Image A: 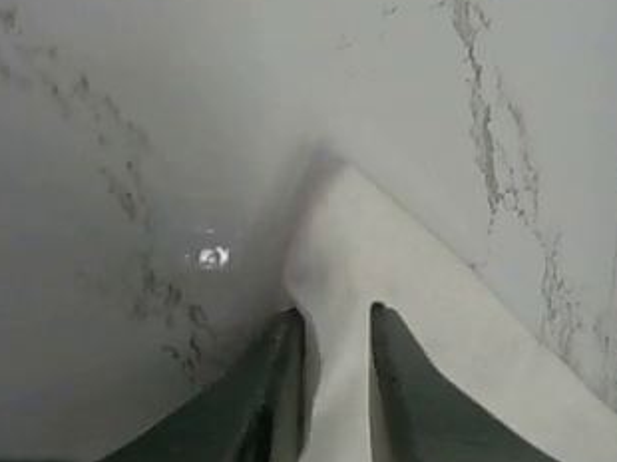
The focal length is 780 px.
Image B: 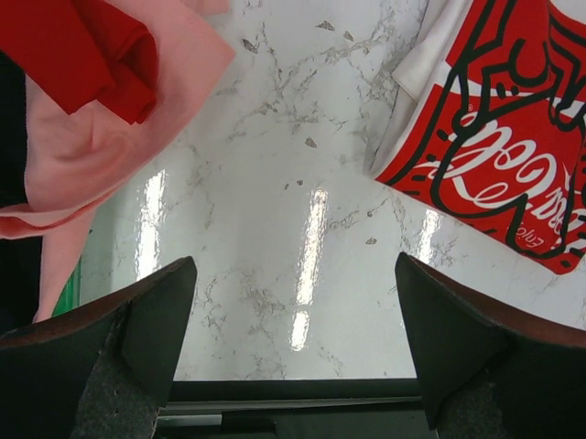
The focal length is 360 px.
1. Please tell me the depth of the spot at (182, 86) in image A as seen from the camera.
Looks like 0.131 m.
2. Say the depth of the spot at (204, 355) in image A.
0.142 m from the camera.
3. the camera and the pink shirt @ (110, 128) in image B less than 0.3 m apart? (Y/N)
Y
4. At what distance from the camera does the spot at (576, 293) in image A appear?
Somewhere near 0.236 m.
